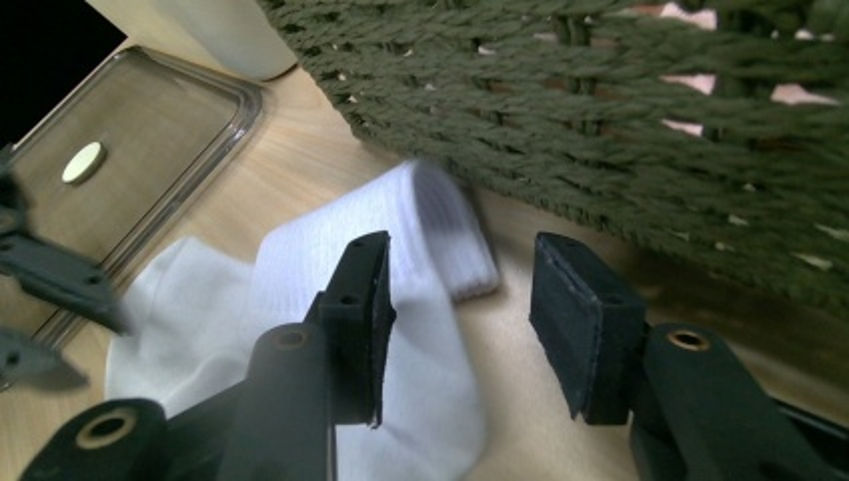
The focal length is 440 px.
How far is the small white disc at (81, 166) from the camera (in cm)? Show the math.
True span ≈ 3.7 cm
Opposite edges: (65, 183), (103, 145)
Span in the image = √((103 - 65)² + (183 - 145)²) = 54 px
Distance from the camera = focal length × true span / span in the image = 440 × 3.7 / 54 = 30.1 cm
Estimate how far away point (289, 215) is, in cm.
19.0
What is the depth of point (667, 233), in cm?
10.5
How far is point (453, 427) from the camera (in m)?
0.116
